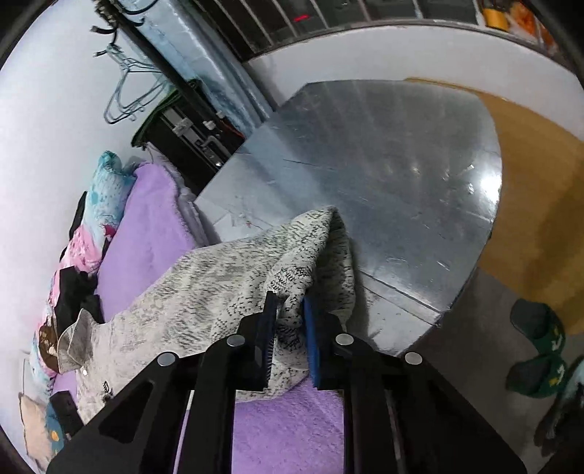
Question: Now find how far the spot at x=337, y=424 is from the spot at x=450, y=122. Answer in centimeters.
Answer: Around 32.8 cm.

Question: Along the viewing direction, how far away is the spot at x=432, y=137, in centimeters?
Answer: Around 19.7 cm.

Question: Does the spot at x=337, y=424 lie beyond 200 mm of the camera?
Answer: Nope.

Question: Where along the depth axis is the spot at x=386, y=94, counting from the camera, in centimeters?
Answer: Around 26.8 cm.

